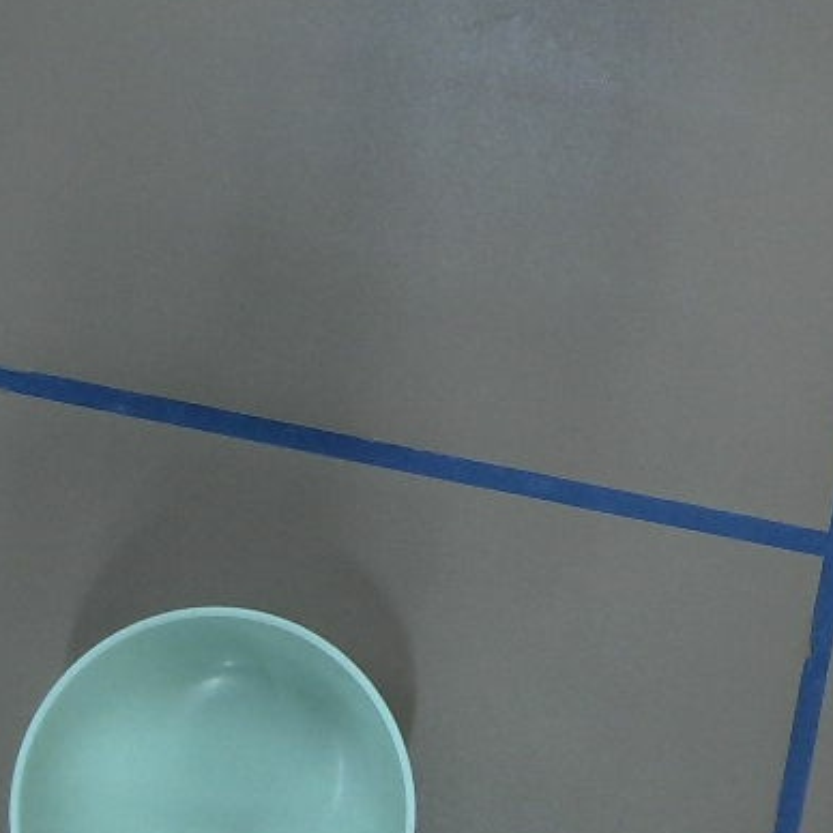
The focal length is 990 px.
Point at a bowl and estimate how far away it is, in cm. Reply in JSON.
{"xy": [215, 773], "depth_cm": 37.7}
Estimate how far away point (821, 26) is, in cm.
40.2
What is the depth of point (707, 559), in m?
0.390
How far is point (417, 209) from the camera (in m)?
0.396
